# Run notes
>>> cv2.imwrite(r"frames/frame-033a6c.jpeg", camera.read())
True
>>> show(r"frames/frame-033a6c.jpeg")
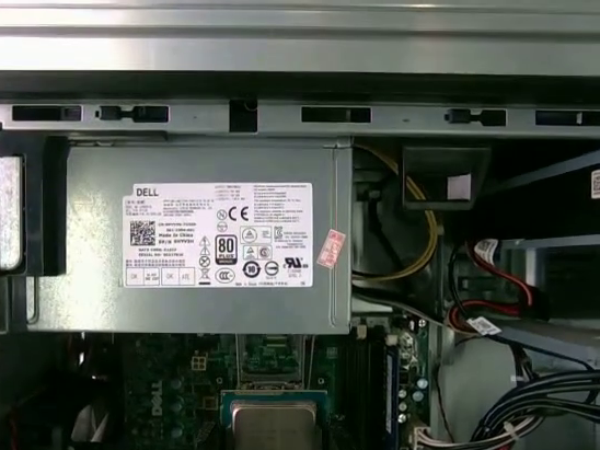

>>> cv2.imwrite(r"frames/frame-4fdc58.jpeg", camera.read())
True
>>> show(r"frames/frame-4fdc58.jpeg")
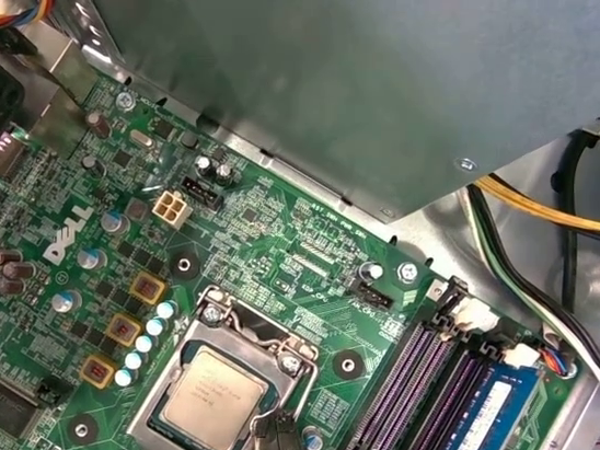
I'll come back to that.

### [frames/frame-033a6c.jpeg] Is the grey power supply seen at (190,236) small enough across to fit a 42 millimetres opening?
No.

